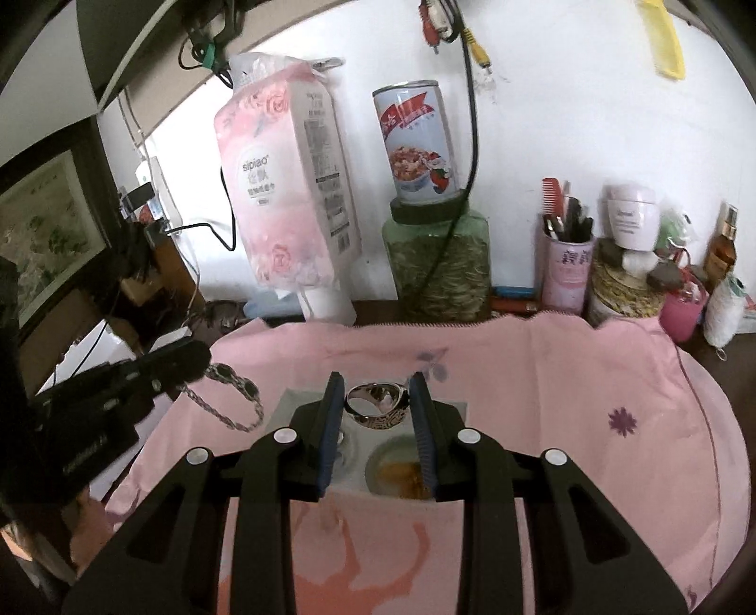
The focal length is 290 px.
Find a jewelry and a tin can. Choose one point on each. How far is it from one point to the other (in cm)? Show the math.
Jewelry: at (382, 393), depth ≈ 12.7 cm
Tin can: at (410, 109), depth ≈ 20.4 cm
Offset across the image ≈ 20.9 cm
Depth offset = 20.4 - 12.7 = 7.7 cm
Total distance = sqrt(offset across the image^2 + depth offset^2) = sqrt(20.9^2 + 7.7^2) = 22.3 cm
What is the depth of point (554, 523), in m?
0.043
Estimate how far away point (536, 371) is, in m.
0.272
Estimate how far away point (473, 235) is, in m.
0.271
